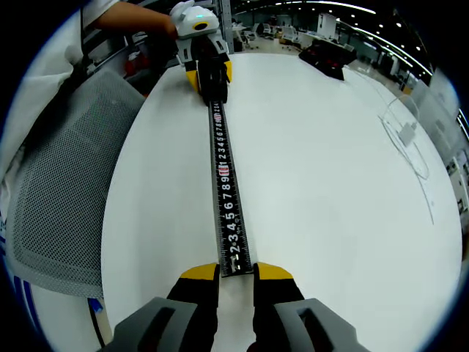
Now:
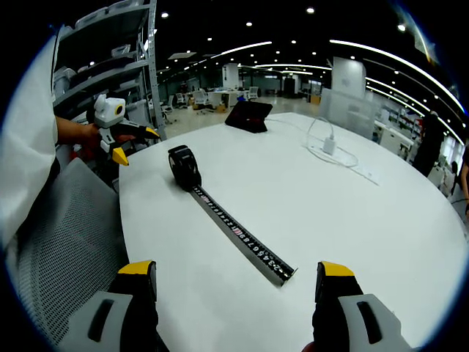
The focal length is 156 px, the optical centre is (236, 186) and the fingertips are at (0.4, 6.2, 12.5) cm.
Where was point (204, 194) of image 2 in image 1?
[220, 112]
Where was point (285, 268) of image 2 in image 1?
[245, 256]
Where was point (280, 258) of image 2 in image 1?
[246, 238]
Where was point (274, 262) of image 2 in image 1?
[237, 239]
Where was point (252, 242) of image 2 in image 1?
[230, 194]
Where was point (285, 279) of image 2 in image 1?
[235, 270]
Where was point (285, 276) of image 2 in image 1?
[237, 267]
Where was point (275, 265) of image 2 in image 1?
[235, 245]
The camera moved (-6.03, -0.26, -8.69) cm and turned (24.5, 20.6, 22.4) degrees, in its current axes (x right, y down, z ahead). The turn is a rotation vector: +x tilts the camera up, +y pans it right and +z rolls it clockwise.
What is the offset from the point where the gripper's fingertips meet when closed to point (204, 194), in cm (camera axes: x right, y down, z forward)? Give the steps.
Match in image 1: (220, 112)
Lens distortion: small
Corrected for the turn = (220, 112) rotated by (-24.5, -20.6, -22.4) degrees = (147, 201)
Parallax in x = 147 − 204 = -57 px
Pixels from centre = 147 − 236 = -89 px
Depth = (focal length × move right − pixels from centre × move ahead) ÷ parallax = (156 × (-6.03) − (-89) × (-8.69)) ÷ (-57) = (-940.68 − 773.41) ÷ (-57) = -1714.09 ÷ (-57) = 30.1 cm
Right of the camera ≈ -6.3 cm
Down from the camera ≈ 1.6 cm
From the fingertips = (right, down, depth) − fingertips = (-6.3, 1.6, 30.1) − (0.4, 6.2, 12.5) = (-6.7, -4.6, 17.6) cm
Between the fingers? no
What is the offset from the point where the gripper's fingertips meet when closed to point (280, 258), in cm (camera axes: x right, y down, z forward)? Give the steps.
Match in image 1: (246, 238)
Lens distortion: too large to triangulate
Depth ≈ 18.0 cm
Right of the camera ≈ 5.7 cm
Down from the camera ≈ 9.3 cm
From the fingertips = (right, down, depth) − fingertips = (5.7, 9.3, 18.0) − (0.4, 6.2, 12.5) = (5.3, 3.1, 5.5) cm
Between the fingers? no
